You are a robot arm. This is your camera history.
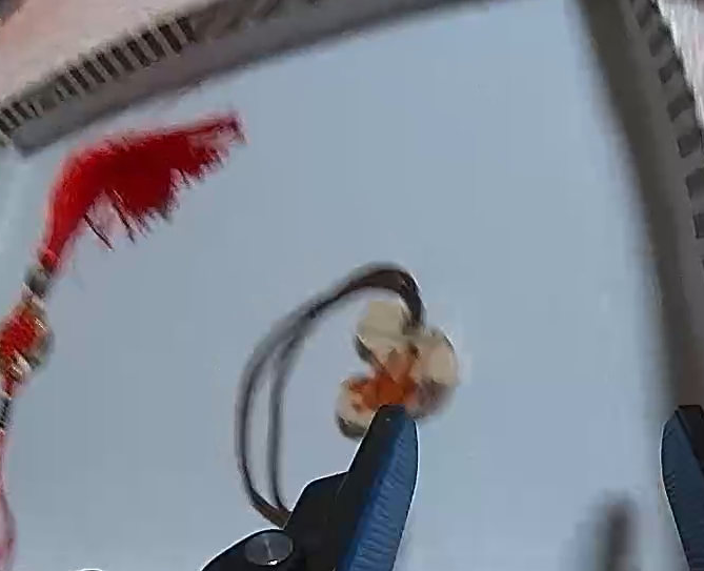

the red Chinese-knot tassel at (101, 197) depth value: 28.0 cm.
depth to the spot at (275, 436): 18.7 cm.
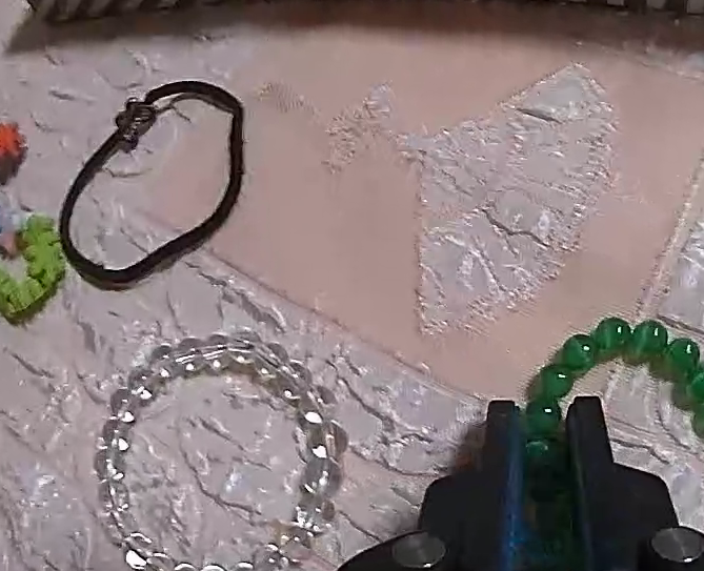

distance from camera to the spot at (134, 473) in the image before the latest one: 20.5 cm.
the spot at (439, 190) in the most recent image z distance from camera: 15.0 cm.
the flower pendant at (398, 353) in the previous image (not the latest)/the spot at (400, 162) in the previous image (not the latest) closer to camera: The flower pendant at (398, 353) in the previous image (not the latest).
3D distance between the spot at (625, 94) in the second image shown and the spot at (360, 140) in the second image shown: 6.8 cm.
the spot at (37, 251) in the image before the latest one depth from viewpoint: 28.8 cm.
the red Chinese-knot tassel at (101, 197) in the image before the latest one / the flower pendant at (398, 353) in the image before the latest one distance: 17.5 cm.
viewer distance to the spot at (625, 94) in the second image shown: 14.5 cm.
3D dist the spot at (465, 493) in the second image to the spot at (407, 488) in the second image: 3.3 cm.
